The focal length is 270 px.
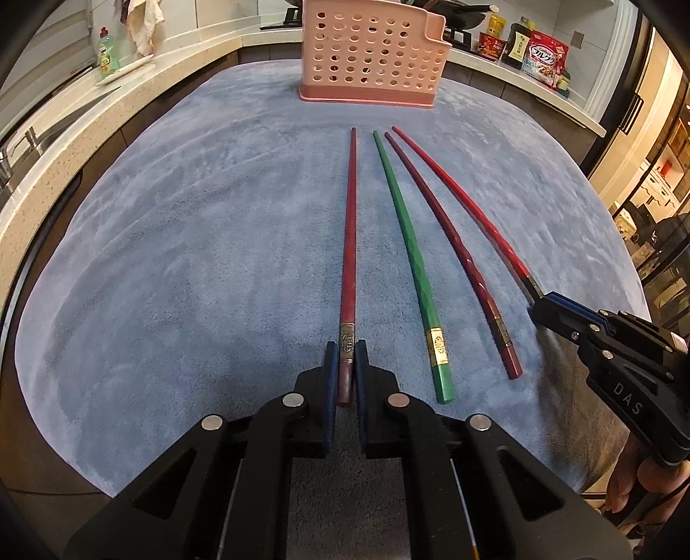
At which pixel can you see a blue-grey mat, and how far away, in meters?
[173,259], 0.143 meters

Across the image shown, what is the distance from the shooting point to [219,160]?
195 millimetres

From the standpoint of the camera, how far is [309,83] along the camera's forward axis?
254mm

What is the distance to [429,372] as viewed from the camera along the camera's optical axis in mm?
126

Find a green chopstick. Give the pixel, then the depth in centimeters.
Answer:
[410, 249], 16.1 centimeters

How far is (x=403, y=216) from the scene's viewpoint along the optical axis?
0.569ft

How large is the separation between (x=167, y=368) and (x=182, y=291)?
4.6 cm

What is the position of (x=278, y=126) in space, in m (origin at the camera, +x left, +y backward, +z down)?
(0.068, -0.230, -0.155)

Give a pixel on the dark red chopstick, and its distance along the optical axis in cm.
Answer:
[349, 241], 16.1 cm

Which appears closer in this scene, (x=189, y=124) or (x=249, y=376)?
(x=249, y=376)

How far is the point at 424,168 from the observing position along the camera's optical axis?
0.699ft

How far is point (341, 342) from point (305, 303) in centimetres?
2.9

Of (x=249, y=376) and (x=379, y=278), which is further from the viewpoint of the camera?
(x=379, y=278)

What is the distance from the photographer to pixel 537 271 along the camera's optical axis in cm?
17.0

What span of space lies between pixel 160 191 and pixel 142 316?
0.113 meters

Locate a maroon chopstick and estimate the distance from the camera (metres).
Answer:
(453,241), 0.169 metres

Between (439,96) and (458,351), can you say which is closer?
(458,351)

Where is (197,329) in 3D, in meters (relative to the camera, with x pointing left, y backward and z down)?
(0.079, -0.124, 0.026)

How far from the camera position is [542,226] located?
198 millimetres

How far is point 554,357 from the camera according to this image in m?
0.134

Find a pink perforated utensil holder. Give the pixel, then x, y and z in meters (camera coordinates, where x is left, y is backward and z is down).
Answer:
(371, 51), at (-0.029, -0.222, -0.265)

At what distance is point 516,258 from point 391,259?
10.1 centimetres
